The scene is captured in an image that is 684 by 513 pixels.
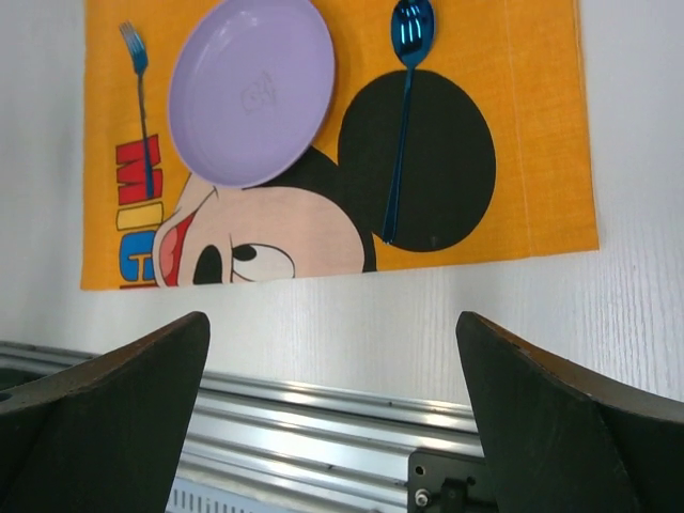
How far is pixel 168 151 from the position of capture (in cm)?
48.1

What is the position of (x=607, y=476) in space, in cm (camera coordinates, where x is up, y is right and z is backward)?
(-3.5, 4.3, -6.7)

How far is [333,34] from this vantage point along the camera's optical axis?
1.308 feet

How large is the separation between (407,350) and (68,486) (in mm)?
306

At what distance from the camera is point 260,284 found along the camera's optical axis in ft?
1.385

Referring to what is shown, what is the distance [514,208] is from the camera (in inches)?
12.79

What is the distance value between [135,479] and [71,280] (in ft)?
1.800

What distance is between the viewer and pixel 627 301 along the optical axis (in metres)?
0.292

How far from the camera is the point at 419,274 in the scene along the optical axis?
0.355 m

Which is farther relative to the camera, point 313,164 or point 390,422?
point 313,164

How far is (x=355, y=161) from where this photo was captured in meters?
0.383

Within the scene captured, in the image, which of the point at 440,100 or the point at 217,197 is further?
the point at 217,197

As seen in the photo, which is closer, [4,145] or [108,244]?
[108,244]

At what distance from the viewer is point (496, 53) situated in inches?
13.20

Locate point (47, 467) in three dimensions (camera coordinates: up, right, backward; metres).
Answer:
(-0.033, -0.047, -0.067)

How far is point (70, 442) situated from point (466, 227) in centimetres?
31.1

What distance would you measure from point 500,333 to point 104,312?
0.527m
